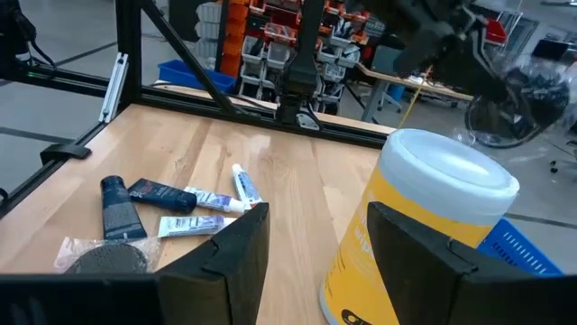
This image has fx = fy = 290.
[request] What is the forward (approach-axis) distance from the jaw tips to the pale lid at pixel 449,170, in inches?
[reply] 4.1 in ahead.
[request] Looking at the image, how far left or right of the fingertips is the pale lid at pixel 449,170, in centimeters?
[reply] My estimate is 10.8 cm to the right.
